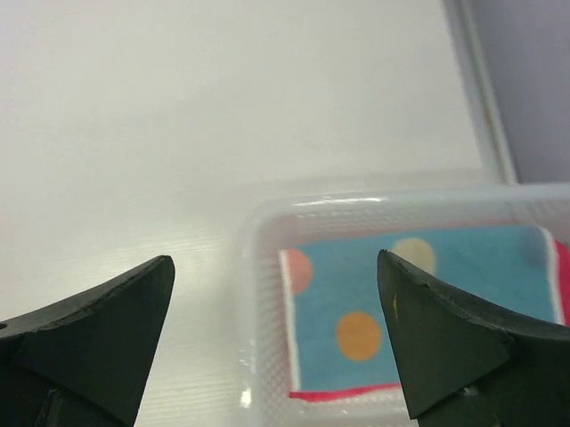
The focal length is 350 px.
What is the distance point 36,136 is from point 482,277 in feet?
1.697

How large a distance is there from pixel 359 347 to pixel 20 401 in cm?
30.1

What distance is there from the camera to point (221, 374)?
38.5 cm

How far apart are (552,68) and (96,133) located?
0.497 meters

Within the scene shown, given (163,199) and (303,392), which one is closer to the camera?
(303,392)

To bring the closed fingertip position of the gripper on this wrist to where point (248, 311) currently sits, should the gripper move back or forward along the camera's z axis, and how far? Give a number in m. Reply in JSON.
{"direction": "forward", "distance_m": 0.157}

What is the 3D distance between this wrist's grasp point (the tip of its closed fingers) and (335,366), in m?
0.220

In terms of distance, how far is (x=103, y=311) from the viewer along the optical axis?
0.302ft

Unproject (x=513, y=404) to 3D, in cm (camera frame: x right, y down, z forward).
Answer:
(4.1, 3.4, 6.3)

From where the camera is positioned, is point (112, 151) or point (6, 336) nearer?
point (6, 336)

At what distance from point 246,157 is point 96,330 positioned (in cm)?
34.2

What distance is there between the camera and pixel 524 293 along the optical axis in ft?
1.070

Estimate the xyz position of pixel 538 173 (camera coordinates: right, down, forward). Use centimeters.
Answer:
(27.8, -4.8, 38.4)

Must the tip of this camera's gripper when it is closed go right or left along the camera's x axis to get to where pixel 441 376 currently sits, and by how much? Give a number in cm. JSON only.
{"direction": "right", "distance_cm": 4.4}

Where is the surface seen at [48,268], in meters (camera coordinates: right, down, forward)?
(-0.273, 0.060, 0.400)

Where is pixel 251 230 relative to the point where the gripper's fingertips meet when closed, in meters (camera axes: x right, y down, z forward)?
(-0.025, -0.007, 0.152)

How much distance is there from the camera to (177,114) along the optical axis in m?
0.422

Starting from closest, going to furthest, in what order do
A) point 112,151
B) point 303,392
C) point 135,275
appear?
point 135,275 < point 303,392 < point 112,151

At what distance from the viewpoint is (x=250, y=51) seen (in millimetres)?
433

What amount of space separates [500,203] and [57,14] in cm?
55.4

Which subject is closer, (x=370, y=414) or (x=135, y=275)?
(x=135, y=275)

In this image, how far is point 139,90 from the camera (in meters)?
0.426

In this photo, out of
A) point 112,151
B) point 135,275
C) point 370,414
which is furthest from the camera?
point 112,151

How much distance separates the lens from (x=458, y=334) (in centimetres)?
7.9

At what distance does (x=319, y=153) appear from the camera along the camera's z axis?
1.368 feet

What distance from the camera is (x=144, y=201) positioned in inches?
16.12

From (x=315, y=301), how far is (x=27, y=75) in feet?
1.446
